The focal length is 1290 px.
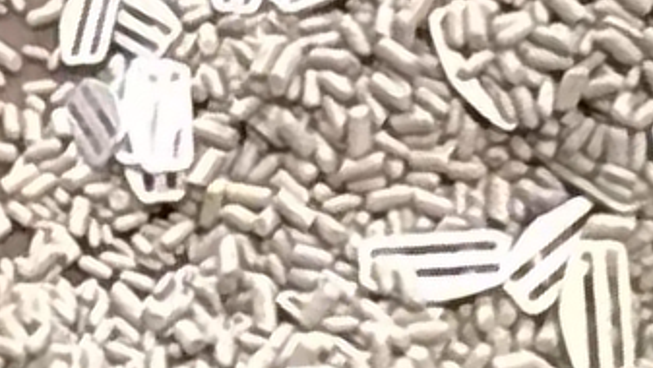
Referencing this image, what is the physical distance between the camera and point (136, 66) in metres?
0.604

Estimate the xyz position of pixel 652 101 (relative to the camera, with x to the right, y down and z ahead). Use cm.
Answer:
(13.2, -3.3, 53.5)

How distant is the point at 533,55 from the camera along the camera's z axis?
53.9 cm

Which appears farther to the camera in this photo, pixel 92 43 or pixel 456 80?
pixel 92 43

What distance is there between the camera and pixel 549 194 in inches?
21.29

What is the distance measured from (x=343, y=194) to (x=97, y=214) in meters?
0.112

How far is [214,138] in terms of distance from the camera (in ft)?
1.881

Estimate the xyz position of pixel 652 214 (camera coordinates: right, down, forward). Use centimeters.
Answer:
(13.4, 1.3, 54.5)

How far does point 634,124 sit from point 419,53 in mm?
93

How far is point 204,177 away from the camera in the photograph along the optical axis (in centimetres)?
57.8

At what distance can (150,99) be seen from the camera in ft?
1.929

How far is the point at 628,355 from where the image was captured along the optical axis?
530 mm

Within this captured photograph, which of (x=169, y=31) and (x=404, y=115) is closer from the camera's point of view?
(x=404, y=115)

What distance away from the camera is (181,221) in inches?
22.44

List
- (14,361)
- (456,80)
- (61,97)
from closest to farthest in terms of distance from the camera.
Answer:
(14,361) → (456,80) → (61,97)

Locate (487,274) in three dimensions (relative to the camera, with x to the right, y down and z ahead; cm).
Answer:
(6.4, 3.6, 52.2)

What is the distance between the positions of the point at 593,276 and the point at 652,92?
0.259ft

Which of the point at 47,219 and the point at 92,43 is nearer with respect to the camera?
the point at 47,219

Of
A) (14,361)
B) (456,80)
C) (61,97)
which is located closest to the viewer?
(14,361)

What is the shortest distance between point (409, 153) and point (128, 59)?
0.152 m

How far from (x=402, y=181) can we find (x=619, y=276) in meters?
0.096

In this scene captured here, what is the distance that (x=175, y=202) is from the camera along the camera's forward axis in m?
0.569

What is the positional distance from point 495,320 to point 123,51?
0.739 feet
